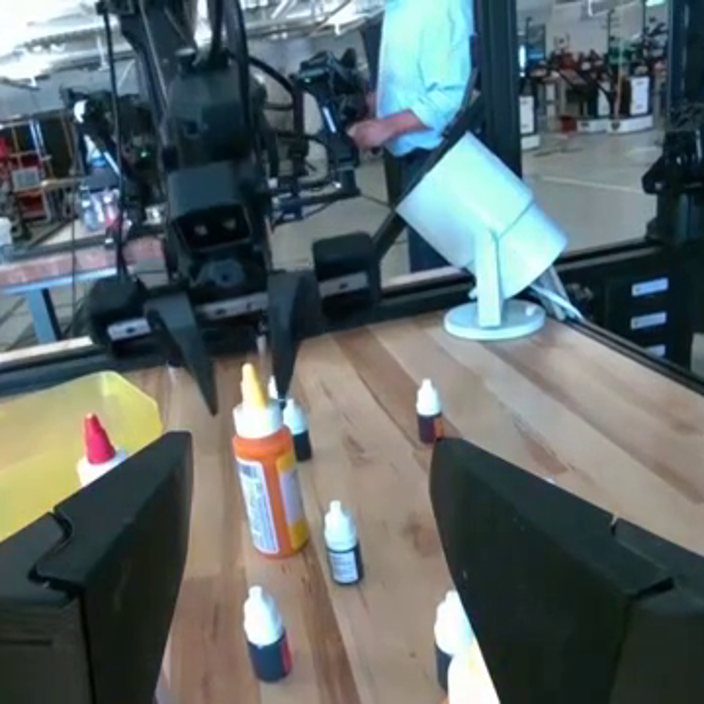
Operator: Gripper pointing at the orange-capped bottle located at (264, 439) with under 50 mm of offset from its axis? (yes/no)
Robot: no
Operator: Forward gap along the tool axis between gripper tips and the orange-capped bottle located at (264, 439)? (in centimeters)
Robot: Something like 23.1 cm.
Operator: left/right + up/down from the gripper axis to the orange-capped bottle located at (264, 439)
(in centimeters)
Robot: It's 1.2 cm to the left and 11.2 cm down in the gripper's frame.
